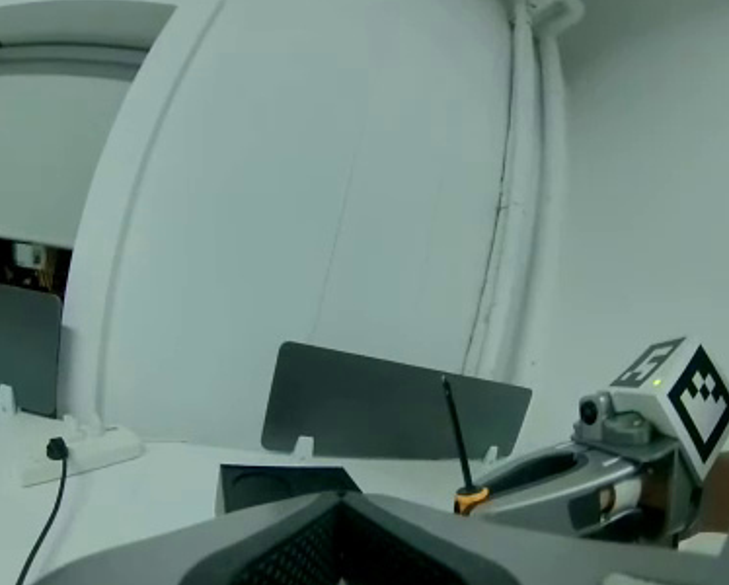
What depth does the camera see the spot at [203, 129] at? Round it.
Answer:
60 centimeters.
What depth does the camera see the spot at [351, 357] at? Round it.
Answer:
60 centimeters.
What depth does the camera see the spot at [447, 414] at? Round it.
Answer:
71 centimeters.
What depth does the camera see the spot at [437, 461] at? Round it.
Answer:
71 centimeters.
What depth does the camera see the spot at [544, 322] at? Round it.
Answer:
91 centimeters.
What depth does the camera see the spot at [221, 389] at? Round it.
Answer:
60 centimeters.
